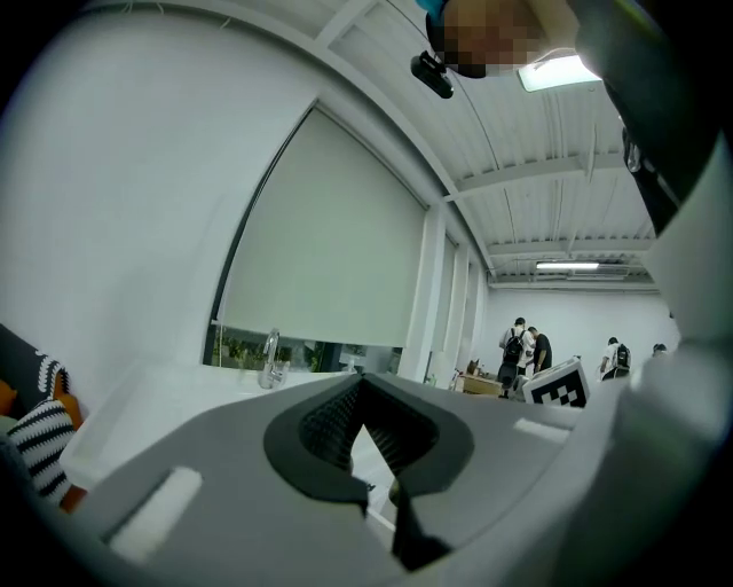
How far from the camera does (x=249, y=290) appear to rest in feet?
2.432

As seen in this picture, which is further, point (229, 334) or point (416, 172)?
point (416, 172)

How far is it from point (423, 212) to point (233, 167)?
181.6 cm

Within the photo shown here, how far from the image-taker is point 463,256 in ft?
7.881

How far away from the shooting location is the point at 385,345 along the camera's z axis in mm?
1388

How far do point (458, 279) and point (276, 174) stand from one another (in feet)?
8.273

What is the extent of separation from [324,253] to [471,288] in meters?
2.937

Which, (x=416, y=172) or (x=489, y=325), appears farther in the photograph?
(x=489, y=325)

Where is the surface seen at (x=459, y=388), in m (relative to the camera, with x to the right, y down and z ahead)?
(1.256, 1.228, 1.827)

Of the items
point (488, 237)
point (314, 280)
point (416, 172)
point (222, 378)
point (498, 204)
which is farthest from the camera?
point (488, 237)

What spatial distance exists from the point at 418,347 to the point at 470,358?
191.6cm

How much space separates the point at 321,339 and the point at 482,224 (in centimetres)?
281.1

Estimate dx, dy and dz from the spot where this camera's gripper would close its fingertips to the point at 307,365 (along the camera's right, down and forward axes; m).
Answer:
(-0.377, 0.484, 1.049)

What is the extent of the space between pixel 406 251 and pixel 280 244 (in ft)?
3.671

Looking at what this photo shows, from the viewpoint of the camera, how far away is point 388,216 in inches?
55.04

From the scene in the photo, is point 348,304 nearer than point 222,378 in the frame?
No

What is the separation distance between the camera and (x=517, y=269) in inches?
122.91

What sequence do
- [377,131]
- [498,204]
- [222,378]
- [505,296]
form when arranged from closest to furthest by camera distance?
[222,378], [377,131], [498,204], [505,296]

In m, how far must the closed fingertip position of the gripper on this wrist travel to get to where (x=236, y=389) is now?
0.661

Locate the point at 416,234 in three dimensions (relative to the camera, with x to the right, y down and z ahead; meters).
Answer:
(0.585, -0.572, 1.691)

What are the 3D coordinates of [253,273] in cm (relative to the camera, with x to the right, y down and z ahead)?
(-50.3, -7.9, 75.4)

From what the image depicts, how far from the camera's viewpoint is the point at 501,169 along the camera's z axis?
132.0cm

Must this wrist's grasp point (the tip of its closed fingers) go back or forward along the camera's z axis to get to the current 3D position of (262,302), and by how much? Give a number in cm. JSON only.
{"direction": "forward", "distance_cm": 67.5}

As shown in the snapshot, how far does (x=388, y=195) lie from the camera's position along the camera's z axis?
1401 millimetres

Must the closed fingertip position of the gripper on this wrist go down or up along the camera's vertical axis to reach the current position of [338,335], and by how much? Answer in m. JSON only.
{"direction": "down", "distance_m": 0.235}

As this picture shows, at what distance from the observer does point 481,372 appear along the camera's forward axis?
2.453 metres

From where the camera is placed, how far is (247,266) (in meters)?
0.735
